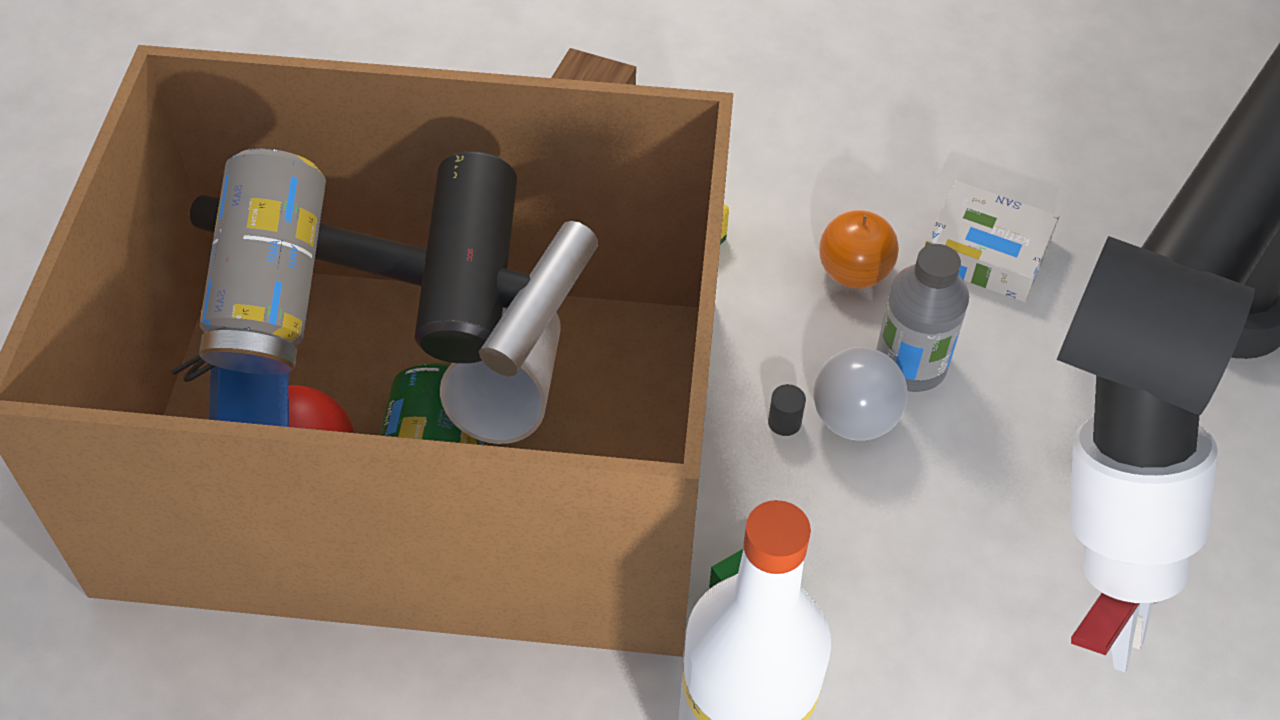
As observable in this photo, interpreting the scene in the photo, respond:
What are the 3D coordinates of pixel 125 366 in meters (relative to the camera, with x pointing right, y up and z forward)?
(-0.347, -0.004, 0.995)

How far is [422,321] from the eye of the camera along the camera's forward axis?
3.003 ft

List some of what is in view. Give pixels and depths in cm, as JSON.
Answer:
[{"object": "jar", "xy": [261, 262], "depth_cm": 89.3}, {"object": "bottle", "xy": [925, 317], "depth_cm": 103.2}]

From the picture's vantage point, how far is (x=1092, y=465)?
0.778 metres

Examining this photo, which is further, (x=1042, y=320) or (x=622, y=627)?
(x=1042, y=320)

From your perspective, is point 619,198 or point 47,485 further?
point 619,198

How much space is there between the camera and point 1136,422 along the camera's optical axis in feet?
2.483

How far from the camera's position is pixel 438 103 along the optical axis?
99.3 cm

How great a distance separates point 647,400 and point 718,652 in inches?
14.25

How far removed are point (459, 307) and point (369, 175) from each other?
19.6cm

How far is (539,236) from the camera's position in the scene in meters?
1.092

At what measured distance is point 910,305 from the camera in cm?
103.4

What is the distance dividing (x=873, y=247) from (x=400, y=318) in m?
0.364

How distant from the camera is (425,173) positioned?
1050 millimetres

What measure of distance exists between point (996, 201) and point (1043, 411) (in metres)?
0.185

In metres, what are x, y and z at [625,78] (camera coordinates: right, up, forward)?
(-0.012, 0.236, 1.238)

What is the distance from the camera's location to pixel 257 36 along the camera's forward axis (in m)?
1.321

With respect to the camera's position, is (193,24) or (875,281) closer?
(875,281)
